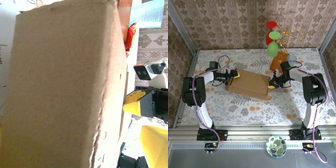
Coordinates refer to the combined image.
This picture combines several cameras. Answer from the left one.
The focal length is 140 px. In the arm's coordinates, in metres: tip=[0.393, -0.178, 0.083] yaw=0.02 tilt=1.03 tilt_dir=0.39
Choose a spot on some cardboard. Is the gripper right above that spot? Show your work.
Cardboard: pixel (62, 88)
Going straight down, the gripper lands at: (14, 115)
Error right in the picture ≈ -0.026 m, ignoring height (the point only appears right of the landing spot because of the viewpoint)
Error up in the picture ≈ 0.038 m
Picture right, in the arm's axes = (cos(yaw), sin(yaw)) = (cos(0.02), sin(0.02)) = (1.000, 0.020)
Picture up, in the arm's axes = (-sin(yaw), cos(yaw)) = (-0.020, 1.000)
Move = error right · picture right + error up · picture up = -0.026 · (1.000, 0.020) + 0.038 · (-0.020, 1.000) = (-0.027, 0.037) m
Goal = tip + move = (0.393, -0.178) + (-0.027, 0.037) = (0.366, -0.141) m
Length of the move = √((-0.027)² + 0.037²) = 0.046 m
Lined up (within 0.02 m)? 0.046 ≥ 0.02, so no
